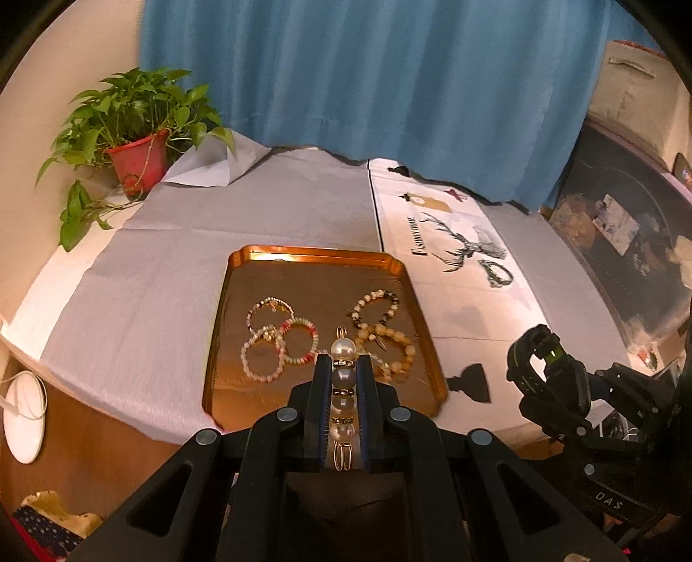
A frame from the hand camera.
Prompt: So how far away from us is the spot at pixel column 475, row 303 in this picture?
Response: 38.7 cm

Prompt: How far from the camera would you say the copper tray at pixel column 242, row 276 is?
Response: 34.5 cm

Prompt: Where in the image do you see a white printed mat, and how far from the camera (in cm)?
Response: column 467, row 276, 42.8 cm

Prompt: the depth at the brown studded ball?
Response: Not in frame

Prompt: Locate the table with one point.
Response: column 137, row 346

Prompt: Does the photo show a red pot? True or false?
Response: True

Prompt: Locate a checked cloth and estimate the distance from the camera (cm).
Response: No checked cloth visible

